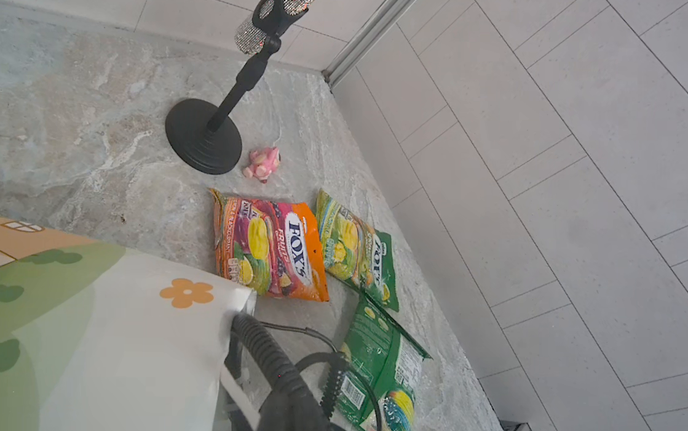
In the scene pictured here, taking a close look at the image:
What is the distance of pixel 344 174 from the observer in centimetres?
76.1

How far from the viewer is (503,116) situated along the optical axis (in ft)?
2.453

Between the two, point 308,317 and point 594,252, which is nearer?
point 308,317

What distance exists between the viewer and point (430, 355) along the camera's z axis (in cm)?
64.5

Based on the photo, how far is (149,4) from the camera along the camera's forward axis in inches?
21.94

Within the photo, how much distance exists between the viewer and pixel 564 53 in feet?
2.249

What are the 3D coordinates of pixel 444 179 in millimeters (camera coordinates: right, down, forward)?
(186, -67, 824)

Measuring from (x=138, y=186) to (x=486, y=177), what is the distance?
23.24 inches

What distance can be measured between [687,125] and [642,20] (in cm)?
14.8

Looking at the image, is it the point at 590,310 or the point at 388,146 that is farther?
the point at 388,146

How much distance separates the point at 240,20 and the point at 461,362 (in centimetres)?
66.1

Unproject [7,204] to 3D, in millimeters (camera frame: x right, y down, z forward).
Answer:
(-319, -10, 347)

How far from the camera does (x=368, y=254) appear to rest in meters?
0.653

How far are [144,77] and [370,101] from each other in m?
0.501

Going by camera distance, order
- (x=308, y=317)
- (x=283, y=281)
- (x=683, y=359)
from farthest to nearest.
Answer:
(x=683, y=359)
(x=308, y=317)
(x=283, y=281)

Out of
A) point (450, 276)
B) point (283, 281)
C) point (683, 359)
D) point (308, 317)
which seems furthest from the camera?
point (450, 276)

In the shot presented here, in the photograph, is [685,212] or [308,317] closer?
[308,317]

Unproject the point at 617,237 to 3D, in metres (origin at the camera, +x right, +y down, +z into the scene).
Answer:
(0.396, 0.027, 0.679)

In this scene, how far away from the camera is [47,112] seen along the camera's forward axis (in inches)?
16.10

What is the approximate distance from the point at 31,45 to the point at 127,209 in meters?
0.225

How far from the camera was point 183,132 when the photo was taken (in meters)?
0.520

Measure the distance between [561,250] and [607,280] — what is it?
6.8 cm

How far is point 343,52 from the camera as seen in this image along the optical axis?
89.9 cm
